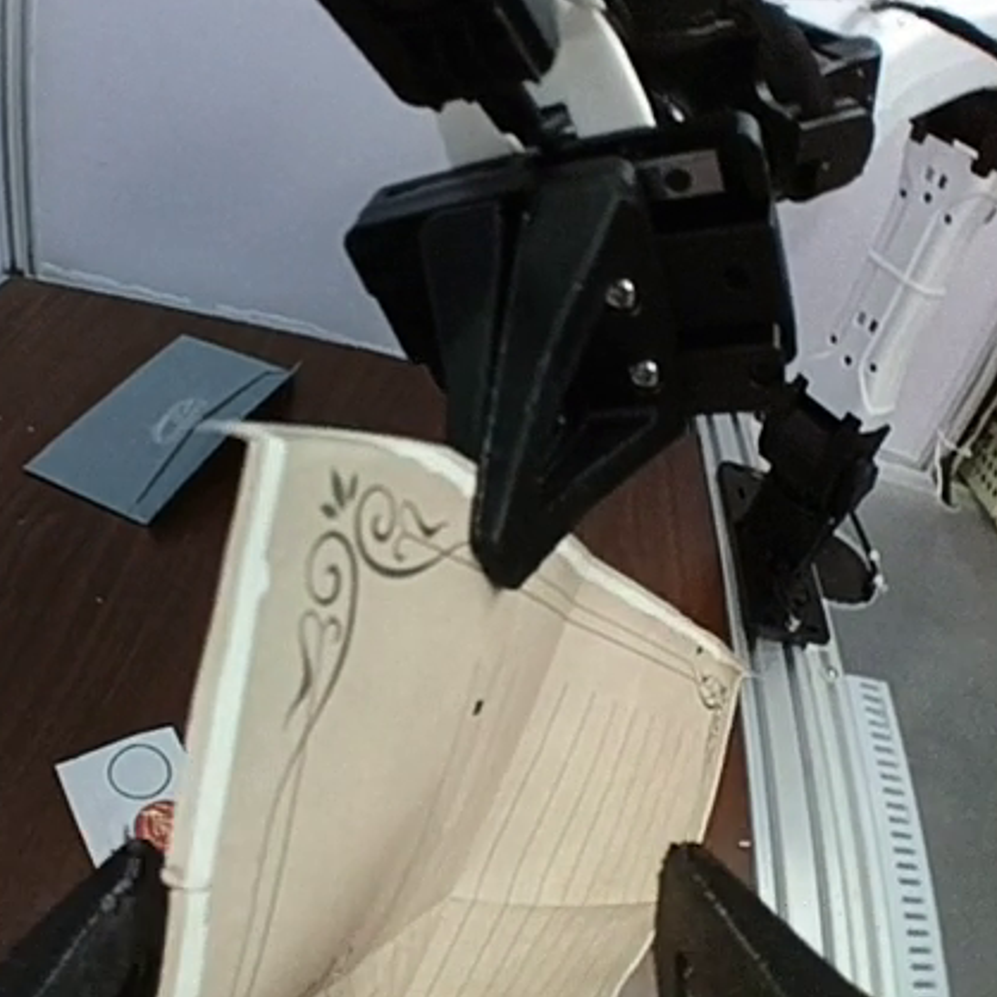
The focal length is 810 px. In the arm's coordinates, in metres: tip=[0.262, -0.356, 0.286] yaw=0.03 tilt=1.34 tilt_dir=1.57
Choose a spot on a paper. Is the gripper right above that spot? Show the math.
Paper: pixel (449, 771)
Where the gripper would land: below the image
Offset right in the image ≈ 0.010 m
Offset up in the image ≈ 0.036 m
Image right, in the arm's axes = (cos(yaw), sin(yaw)) = (cos(0.03), sin(0.03)) = (1.000, 0.030)
Image up, in the arm's axes = (-sin(yaw), cos(yaw)) = (-0.030, 1.000)
Move = offset right × image right + offset up × image up = 0.010 × (1.000, 0.030) + 0.036 × (-0.030, 1.000) = (0.009, 0.036) m
Goal = tip + move = (0.262, -0.356) + (0.009, 0.036) = (0.271, -0.320) m
Length of the move = √(0.009² + 0.036²) = 0.037 m
Lined up (within 0.02 m)? 0.037 ≥ 0.02, so no
